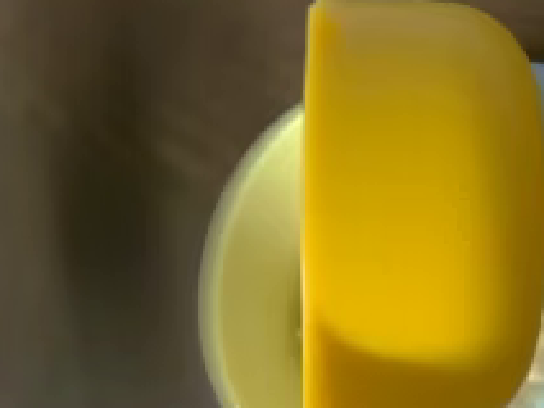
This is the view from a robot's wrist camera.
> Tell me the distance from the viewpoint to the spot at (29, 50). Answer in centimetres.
53.0 centimetres.
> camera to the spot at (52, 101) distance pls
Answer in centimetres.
50.4 centimetres.
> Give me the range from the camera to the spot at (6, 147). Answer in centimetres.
52.9 centimetres.
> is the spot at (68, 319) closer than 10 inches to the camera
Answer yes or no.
No.
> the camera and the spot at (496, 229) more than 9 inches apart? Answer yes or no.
No.
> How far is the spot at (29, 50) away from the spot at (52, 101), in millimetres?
47 millimetres.
